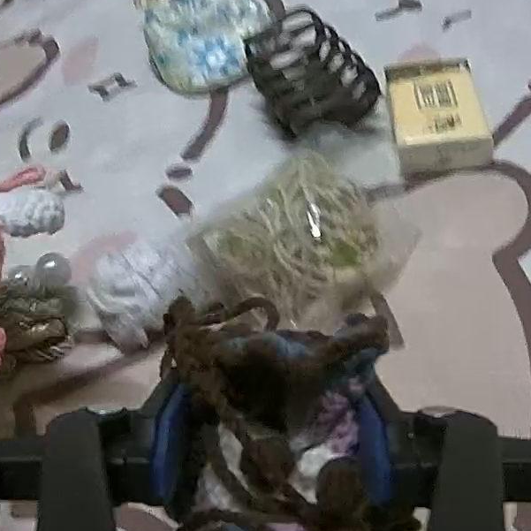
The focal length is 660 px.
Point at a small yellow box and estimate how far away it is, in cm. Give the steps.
Location: (436, 111)
Edge pixels: (391, 121), (483, 109)
Apparent span = √((483 - 391)² + (121 - 109)²) = 93 px
Actual span ≈ 5.2 cm
Distance from the camera = focal length × actual span / apparent span = 660 × 5.2 / 93 = 36.9 cm
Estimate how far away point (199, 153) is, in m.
0.390
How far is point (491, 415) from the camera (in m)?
0.255
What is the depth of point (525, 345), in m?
0.273
